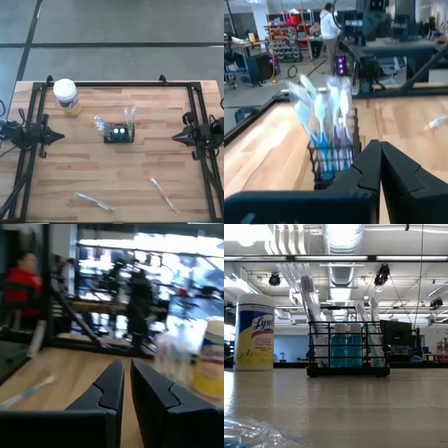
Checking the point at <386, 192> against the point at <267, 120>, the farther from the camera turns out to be the point at <267, 120>.
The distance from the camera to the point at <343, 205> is 3.5 centimetres.
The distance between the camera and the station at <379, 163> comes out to 7.7 centimetres.
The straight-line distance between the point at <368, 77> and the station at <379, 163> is 68.2 centimetres.
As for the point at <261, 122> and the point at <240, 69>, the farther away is the point at <240, 69>.
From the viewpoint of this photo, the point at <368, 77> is 73.5 centimetres away.
